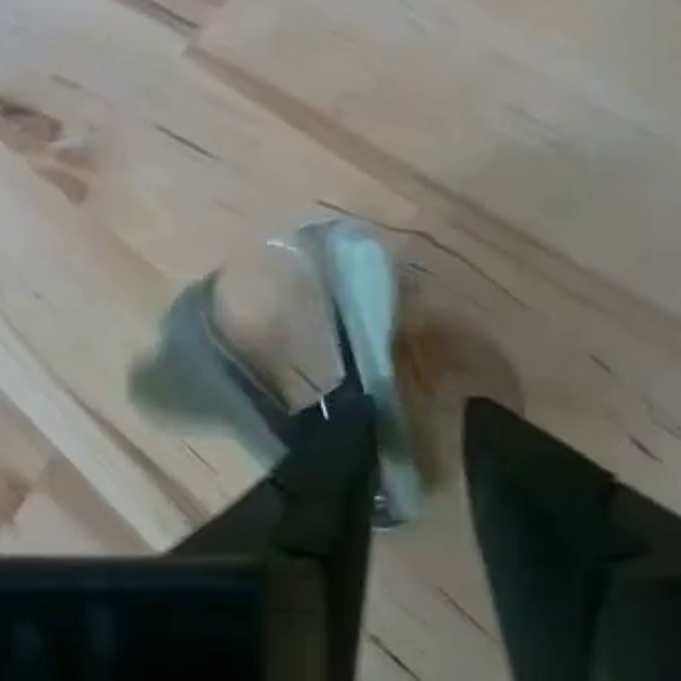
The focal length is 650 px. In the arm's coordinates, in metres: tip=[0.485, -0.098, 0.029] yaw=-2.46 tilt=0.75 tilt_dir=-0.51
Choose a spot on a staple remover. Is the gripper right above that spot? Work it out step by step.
Staple remover: at (368, 320)
Going straight down, the gripper lands at: (446, 450)
Gap right in the picture ≈ -0.013 m
Gap up in the picture ≈ 0.026 m
Picture right, in the arm's axes = (cos(yaw), sin(yaw)) = (cos(-2.46), sin(-2.46)) = (-0.777, -0.630)
Picture up, in the arm's axes = (-sin(yaw), cos(yaw)) = (0.630, -0.777)
Move = gap right · picture right + gap up · picture up = -0.013 · (-0.777, -0.630) + 0.026 · (0.630, -0.777) = (0.026, -0.012) m
Goal = tip + move = (0.485, -0.098) + (0.026, -0.012) = (0.511, -0.110) m
Distance to move = √(0.026² + (-0.012)²) = 0.029 m
Lined up (within 0.02 m)? 0.029 ≥ 0.02, so no
